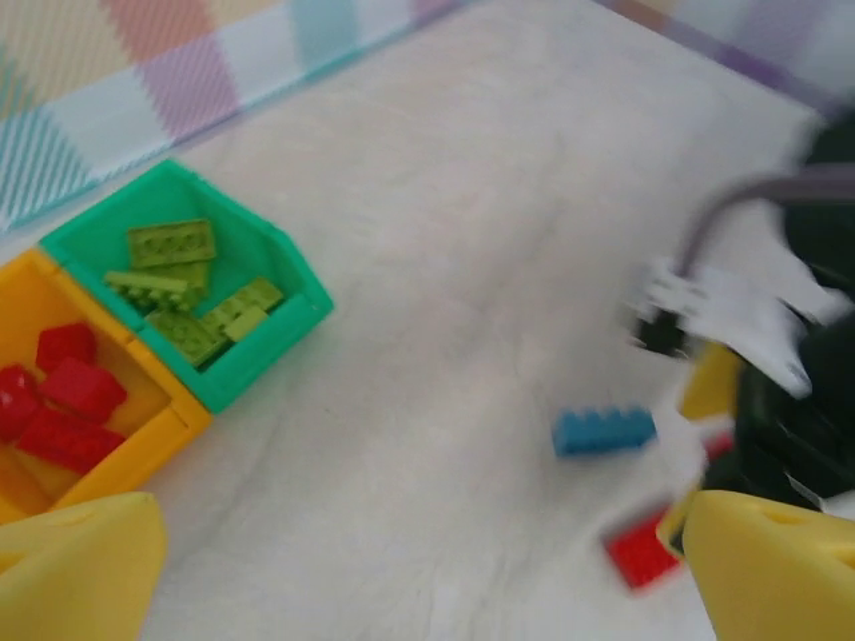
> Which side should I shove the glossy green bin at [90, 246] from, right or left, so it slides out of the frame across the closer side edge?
right
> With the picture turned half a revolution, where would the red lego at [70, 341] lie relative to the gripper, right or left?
right
